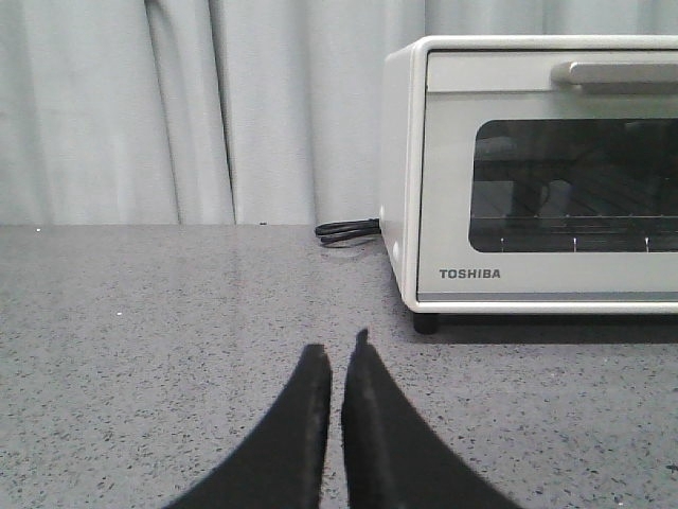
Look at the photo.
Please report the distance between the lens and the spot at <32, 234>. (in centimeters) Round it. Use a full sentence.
The spot at <32, 234> appears at a camera distance of 65 centimeters.
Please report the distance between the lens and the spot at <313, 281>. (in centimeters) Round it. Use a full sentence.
The spot at <313, 281> appears at a camera distance of 49 centimeters.
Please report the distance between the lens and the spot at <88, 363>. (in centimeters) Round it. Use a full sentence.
The spot at <88, 363> appears at a camera distance of 35 centimeters.
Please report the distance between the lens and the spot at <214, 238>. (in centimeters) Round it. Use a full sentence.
The spot at <214, 238> appears at a camera distance of 63 centimeters.
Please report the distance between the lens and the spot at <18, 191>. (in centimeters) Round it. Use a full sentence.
The spot at <18, 191> appears at a camera distance of 69 centimeters.
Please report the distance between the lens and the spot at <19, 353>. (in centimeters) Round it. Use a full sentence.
The spot at <19, 353> appears at a camera distance of 36 centimeters.
